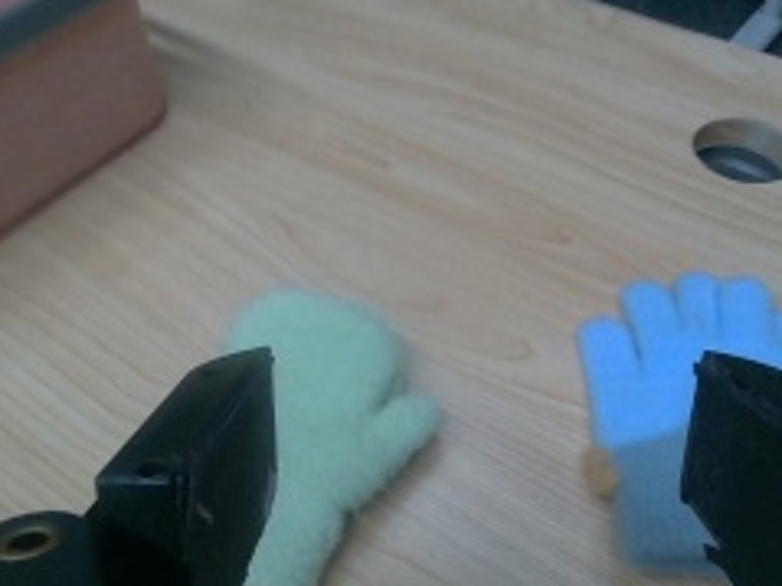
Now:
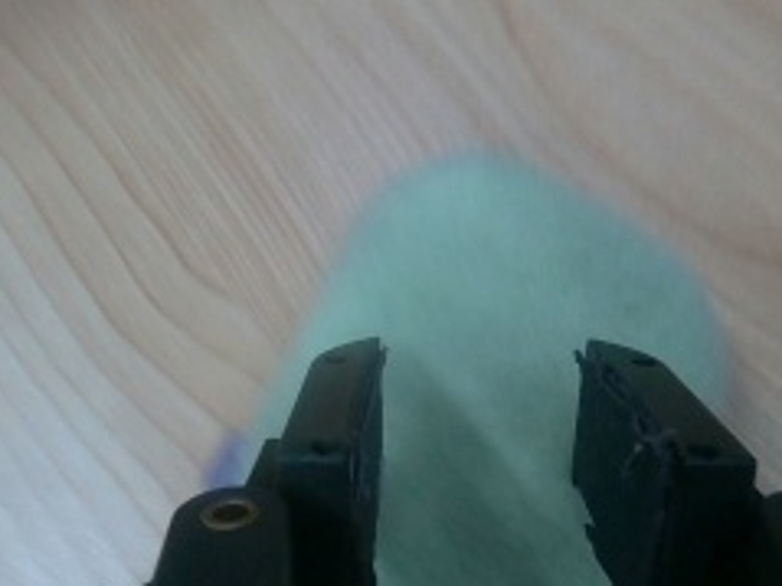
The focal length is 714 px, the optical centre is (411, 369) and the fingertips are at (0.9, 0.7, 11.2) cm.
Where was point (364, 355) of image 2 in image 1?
[242, 366]
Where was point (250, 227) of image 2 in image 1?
[175, 352]
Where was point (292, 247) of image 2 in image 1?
[199, 355]
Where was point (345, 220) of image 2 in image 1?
[220, 335]
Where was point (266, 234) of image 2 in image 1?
[184, 353]
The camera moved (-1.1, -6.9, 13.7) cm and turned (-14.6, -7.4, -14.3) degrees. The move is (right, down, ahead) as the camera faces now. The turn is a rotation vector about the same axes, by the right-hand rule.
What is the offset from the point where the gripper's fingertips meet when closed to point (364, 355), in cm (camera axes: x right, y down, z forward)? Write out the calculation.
Match in image 1: (242, 366)
Lens distortion: small
With the camera's turn undone = (242, 366) rotated by (14.6, 7.4, 14.3) degrees = (361, 152)
Shift in y = 152 - 355 = -203 px
Pixels from centre = 152 - 369 = -217 px
Depth = (focal length · move down - pixels from centre · move ahead) / shift = (714 · (-6.9) - (-217) · 13.7) / (-203) = (-4926.6 - (-2972.9)) / (-203) = -1953.7 / (-203) = 9.6 cm
Right of the camera = (x - centre x) · depth / focal length = (364 - 411) · 9.6 / 714 = -0.6 cm
Down from the camera = (y - centre y) · depth / focal length = (355 - 369) · 9.6 / 714 = -0.2 cm
From the fingertips = (right, down, depth) - fingertips = (-0.6, -0.2, 9.6) - (0.9, 0.7, 11.2) = (-1.5, -0.9, -1.6) cm
If I closed now, would that point be between the fingertips? maybe
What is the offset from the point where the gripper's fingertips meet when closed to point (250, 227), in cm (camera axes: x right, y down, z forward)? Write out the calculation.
Match in image 1: (175, 352)
Lens distortion: small
With the camera's turn undone = (175, 352) rotated by (14.6, 7.4, 14.3) degrees = (299, 122)
Shift in y = 122 - 227 = -105 px
Pixels from centre = 122 - 369 = -247 px
Depth = (focal length · move down - pixels from centre · move ahead) / shift = (714 · (-6.9) - (-247) · 13.7) / (-105) = (-4926.6 - (-3383.9)) / (-105) = -1542.7 / (-105) = 14.7 cm
Right of the camera = (x - centre x) · depth / focal length = (250 - 411) · 14.7 / 714 = -3.3 cm
Down from the camera = (y - centre y) · depth / focal length = (227 - 369) · 14.7 / 714 = -2.9 cm
From the fingertips = (right, down, depth) - fingertips = (-3.3, -2.9, 14.7) - (0.9, 0.7, 11.2) = (-4.2, -3.6, 3.5) cm
If I closed now, would that point be between the fingertips? no
